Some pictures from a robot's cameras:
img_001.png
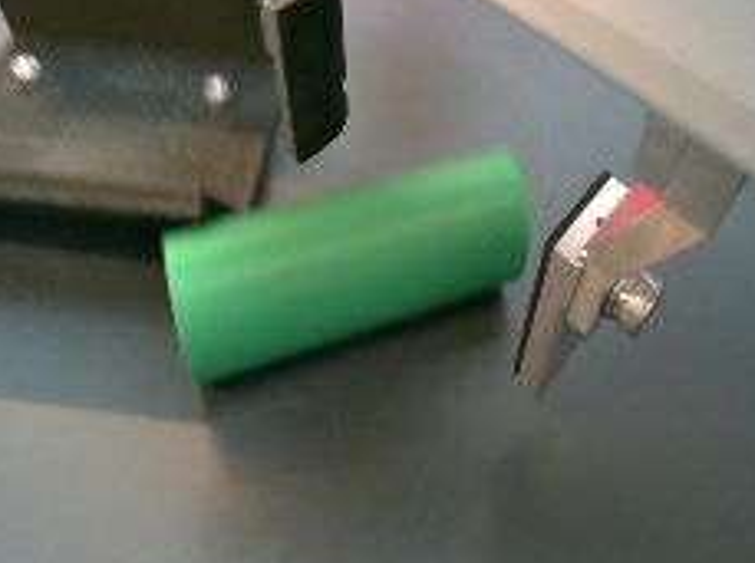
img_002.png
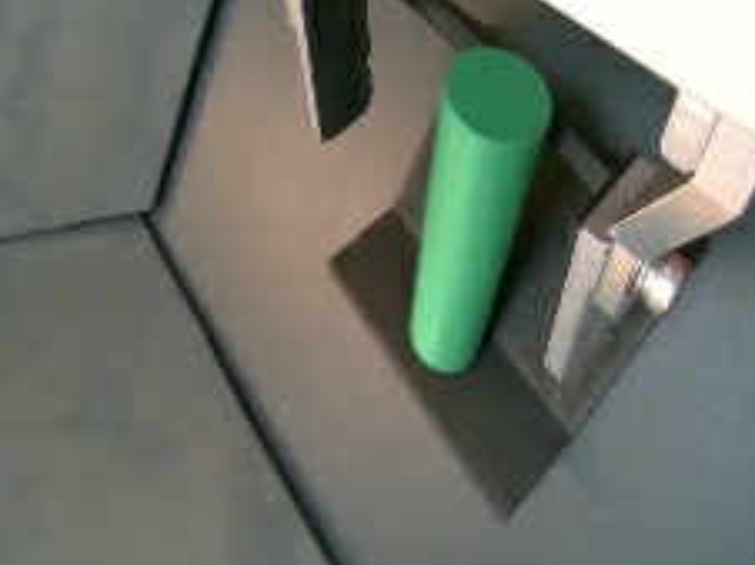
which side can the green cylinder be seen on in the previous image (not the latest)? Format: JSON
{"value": "left"}
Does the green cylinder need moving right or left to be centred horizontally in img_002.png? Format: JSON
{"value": "left"}
